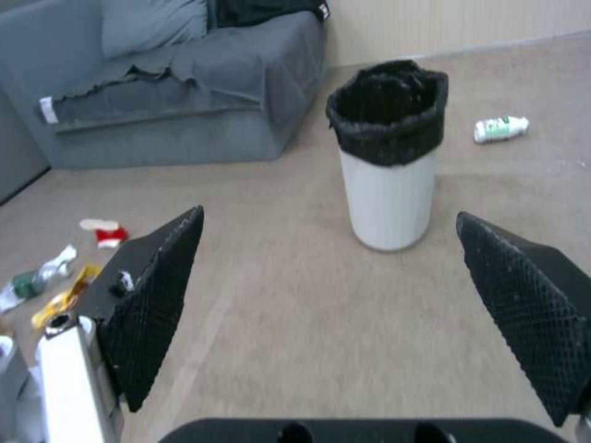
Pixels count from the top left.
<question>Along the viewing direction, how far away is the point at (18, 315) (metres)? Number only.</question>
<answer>0.90</answer>
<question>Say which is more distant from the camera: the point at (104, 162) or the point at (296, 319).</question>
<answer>point at (104, 162)</answer>
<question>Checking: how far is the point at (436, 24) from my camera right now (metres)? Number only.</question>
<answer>1.40</answer>
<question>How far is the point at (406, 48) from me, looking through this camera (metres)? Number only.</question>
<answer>1.49</answer>
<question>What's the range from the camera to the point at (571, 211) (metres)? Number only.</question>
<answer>0.66</answer>
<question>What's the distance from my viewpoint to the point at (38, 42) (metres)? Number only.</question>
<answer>1.44</answer>
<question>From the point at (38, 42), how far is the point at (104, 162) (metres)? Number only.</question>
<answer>0.53</answer>
